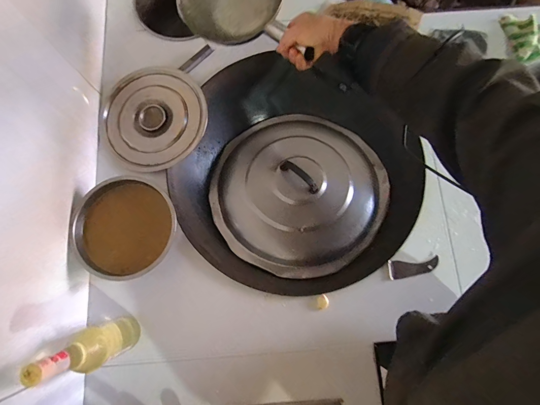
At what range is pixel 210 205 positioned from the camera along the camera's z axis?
0.738 metres

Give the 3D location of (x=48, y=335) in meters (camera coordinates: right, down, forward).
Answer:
(-0.373, 0.225, 0.498)

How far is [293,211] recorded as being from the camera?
0.685 metres

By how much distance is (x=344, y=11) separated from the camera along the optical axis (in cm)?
76.0

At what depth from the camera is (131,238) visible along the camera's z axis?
0.537 m

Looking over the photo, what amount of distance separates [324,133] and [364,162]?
0.125 m

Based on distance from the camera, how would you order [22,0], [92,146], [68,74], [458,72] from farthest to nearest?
[92,146], [68,74], [22,0], [458,72]

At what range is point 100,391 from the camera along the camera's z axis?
1.902 feet

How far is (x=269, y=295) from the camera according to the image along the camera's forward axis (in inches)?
24.54

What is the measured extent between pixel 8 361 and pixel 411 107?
2.222ft

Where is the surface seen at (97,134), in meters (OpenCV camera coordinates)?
(-0.410, -0.162, 0.702)

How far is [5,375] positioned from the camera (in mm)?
419

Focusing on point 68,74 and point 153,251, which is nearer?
point 153,251

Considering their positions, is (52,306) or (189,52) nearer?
(52,306)

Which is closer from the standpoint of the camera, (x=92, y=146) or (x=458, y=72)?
(x=458, y=72)

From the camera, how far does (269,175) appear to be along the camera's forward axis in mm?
703

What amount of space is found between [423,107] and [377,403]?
0.552m

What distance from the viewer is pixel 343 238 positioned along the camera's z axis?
679 millimetres

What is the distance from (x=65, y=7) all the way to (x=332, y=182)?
697mm

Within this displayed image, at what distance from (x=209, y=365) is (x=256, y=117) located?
61.4 cm

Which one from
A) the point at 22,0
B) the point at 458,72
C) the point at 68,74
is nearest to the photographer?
the point at 458,72

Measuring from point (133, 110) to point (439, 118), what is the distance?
2.140 ft

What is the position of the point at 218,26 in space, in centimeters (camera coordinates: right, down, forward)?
(-11.0, -37.9, 63.6)
